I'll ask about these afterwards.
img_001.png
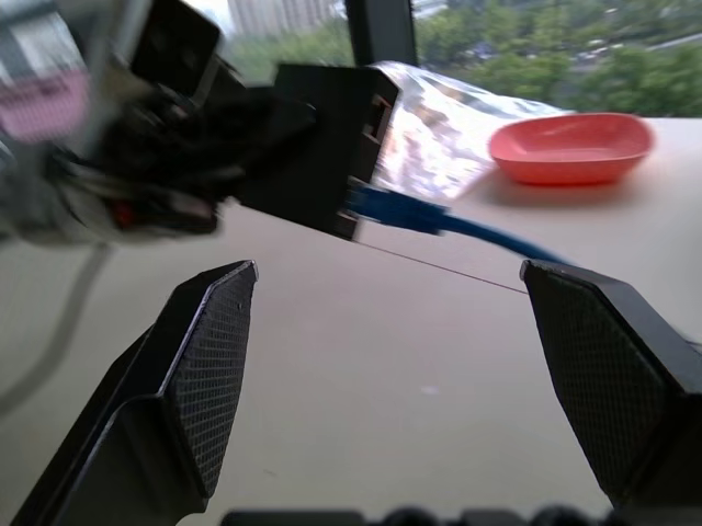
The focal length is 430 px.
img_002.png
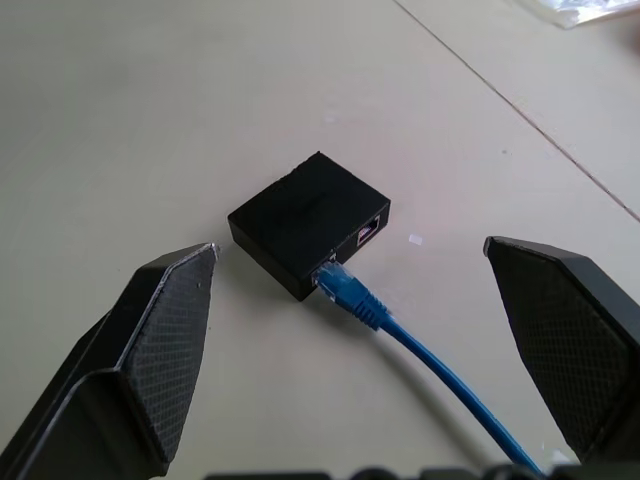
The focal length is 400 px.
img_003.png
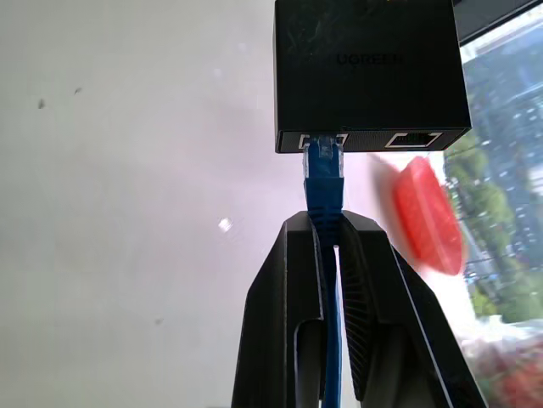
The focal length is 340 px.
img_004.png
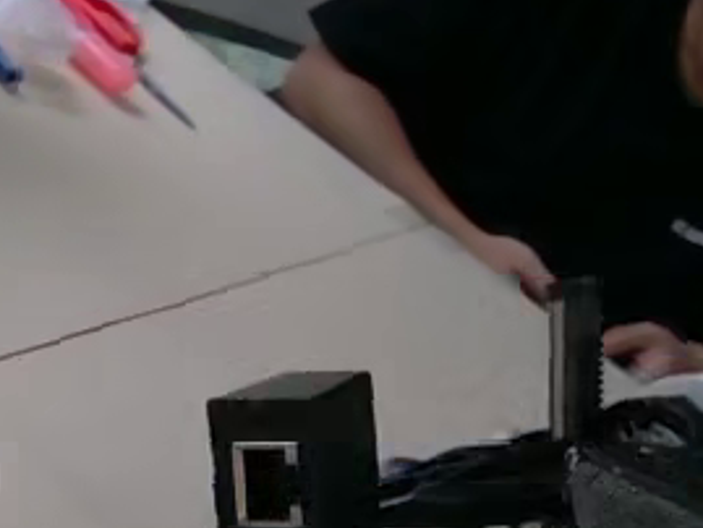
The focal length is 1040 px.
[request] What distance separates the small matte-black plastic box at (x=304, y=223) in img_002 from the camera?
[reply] Approximately 17.2 cm.
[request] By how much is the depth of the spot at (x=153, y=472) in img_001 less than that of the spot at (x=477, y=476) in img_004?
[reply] 16.1 cm.
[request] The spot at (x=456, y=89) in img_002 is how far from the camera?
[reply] Approximately 25.2 cm.
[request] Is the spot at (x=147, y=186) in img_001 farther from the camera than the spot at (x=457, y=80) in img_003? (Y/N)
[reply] Y.
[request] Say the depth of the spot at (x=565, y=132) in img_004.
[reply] Approximately 103.5 cm.
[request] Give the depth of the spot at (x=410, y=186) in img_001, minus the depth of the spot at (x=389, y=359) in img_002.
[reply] 35.1 cm.
